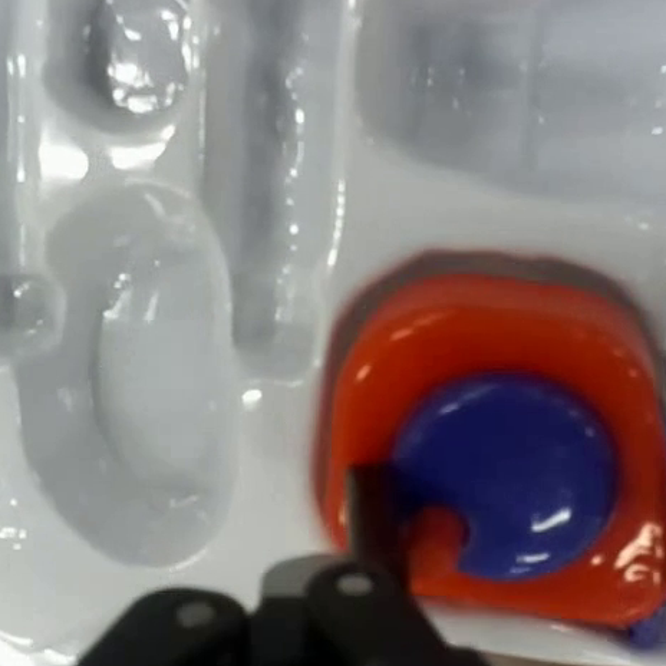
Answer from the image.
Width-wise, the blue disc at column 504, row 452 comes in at 33 millimetres.
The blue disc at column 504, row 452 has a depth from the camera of 157 millimetres.
